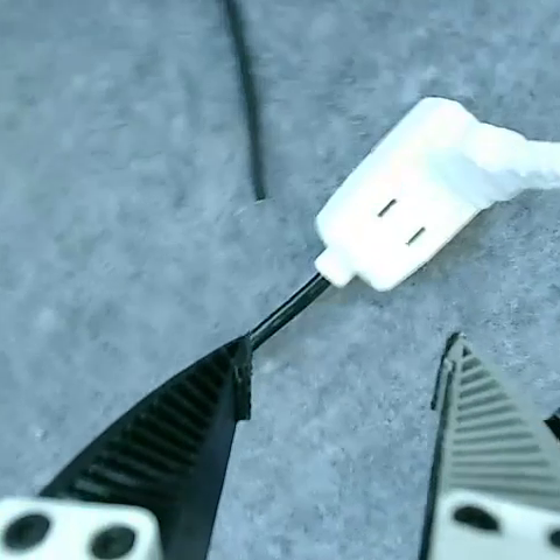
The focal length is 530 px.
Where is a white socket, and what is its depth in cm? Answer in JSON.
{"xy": [400, 210], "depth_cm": 14.1}
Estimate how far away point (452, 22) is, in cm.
13.8
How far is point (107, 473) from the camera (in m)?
0.086
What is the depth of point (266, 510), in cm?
21.8
